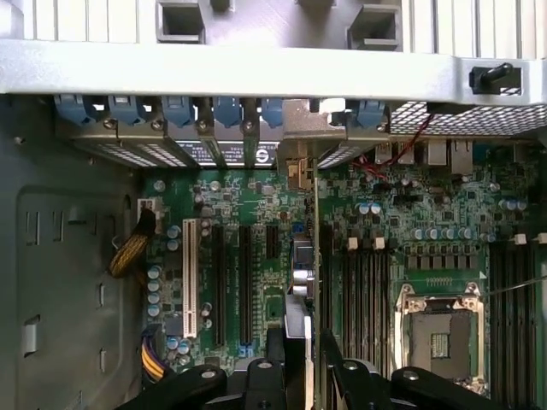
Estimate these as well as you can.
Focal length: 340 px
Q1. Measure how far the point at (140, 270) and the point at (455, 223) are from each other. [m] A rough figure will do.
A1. ~0.25 m.

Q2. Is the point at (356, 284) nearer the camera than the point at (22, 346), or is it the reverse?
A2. The point at (22, 346).

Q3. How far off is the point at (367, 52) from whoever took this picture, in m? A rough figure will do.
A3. ~0.11 m.

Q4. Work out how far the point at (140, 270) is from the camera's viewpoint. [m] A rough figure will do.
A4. ~0.25 m.

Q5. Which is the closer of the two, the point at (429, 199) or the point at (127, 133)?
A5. The point at (127, 133).

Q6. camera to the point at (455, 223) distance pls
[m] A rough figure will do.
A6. ~0.27 m.

